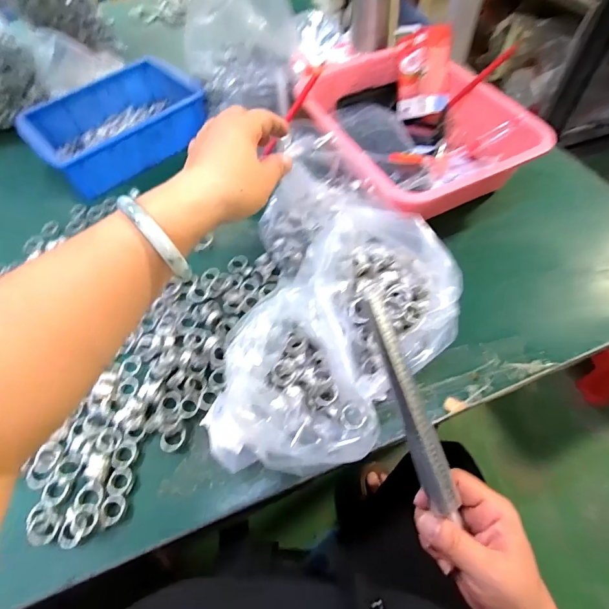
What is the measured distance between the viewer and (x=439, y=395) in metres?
0.372

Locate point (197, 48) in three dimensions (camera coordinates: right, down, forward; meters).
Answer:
(-0.157, -0.376, 0.556)

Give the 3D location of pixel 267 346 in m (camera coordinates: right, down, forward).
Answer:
(-0.036, 0.041, 0.369)

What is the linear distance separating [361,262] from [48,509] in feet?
1.212

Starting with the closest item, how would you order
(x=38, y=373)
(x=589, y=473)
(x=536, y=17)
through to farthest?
(x=38, y=373) < (x=589, y=473) < (x=536, y=17)

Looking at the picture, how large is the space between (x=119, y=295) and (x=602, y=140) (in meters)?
2.199

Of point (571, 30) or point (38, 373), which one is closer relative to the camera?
point (38, 373)

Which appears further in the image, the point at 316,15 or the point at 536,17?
the point at 536,17

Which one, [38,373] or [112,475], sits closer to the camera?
[38,373]

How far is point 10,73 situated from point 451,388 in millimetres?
817

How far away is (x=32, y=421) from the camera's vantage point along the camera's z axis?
20.1cm

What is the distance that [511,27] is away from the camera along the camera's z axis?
1609 millimetres

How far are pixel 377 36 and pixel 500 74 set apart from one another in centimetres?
147.1

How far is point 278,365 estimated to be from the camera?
1.136ft

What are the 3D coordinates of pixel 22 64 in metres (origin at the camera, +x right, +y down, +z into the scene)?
(-0.466, -0.396, 0.627)

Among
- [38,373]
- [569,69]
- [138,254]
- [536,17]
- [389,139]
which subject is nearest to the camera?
[38,373]

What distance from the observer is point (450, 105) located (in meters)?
0.536

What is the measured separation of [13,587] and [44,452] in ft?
0.335

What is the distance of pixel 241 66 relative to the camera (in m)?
0.574

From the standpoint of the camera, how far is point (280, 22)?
0.593 m

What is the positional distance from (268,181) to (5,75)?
627 millimetres

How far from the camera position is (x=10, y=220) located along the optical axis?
22.63 inches

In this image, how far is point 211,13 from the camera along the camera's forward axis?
1.781 feet
